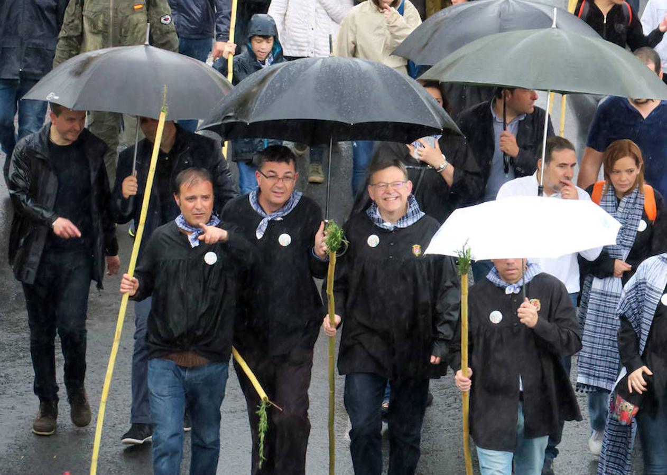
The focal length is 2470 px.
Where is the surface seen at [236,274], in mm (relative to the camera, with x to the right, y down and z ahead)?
(-516, 195, 13109)

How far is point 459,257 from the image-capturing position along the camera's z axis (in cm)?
1134

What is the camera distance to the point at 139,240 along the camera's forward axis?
1287 centimetres

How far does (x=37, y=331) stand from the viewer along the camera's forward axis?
50.3 ft

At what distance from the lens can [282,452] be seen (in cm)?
1347

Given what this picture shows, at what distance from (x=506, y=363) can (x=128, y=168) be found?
3316 mm

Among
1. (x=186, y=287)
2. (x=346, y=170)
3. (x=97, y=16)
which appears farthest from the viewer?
(x=346, y=170)

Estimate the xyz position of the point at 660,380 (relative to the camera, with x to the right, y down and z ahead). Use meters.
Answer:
(1.66, 0.73, 12.54)

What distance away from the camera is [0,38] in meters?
21.8

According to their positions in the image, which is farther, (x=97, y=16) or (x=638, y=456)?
(x=97, y=16)

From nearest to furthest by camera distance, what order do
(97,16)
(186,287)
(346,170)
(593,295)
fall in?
(186,287) → (593,295) → (97,16) → (346,170)

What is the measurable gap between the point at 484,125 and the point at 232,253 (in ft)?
11.3

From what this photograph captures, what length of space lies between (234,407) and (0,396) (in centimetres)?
156

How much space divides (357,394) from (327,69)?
1843 millimetres

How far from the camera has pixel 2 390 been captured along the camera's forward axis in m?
16.6

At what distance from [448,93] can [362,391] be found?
527 centimetres

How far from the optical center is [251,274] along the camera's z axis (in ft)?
43.5

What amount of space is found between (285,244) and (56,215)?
215 cm

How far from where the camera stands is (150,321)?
42.8 feet

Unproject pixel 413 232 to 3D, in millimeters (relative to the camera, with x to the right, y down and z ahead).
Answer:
(428, -27, 13172)

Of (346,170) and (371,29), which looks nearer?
(371,29)

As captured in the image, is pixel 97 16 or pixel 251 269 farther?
pixel 97 16

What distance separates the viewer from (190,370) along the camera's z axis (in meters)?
12.9
